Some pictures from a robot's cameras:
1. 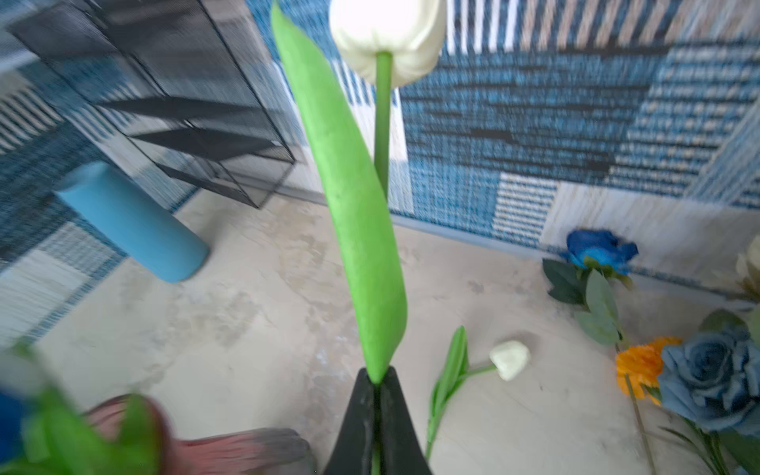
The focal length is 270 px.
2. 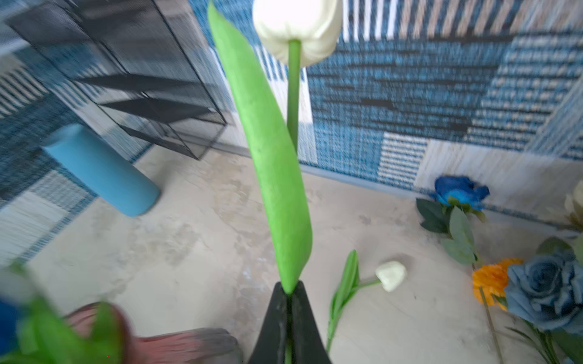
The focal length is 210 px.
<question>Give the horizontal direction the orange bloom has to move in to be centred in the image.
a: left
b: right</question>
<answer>a</answer>
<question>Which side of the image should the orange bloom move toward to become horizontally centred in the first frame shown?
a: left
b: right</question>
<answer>a</answer>
